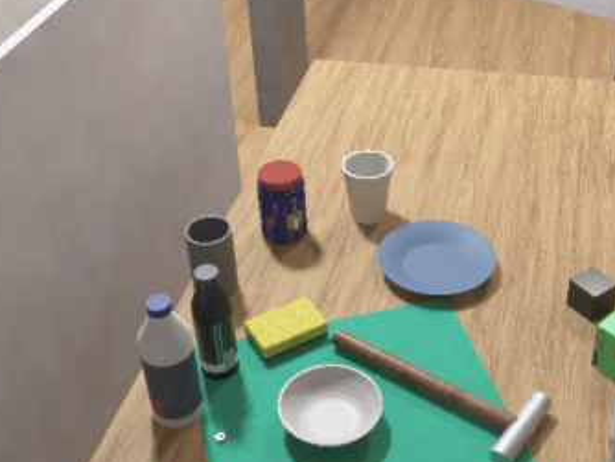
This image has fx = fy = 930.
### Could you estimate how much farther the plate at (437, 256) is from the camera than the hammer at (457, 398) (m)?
0.25 meters

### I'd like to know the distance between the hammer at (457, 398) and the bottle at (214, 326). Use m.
0.32 meters

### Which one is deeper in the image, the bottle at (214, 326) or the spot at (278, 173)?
the spot at (278, 173)

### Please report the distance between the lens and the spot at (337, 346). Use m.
1.28 meters

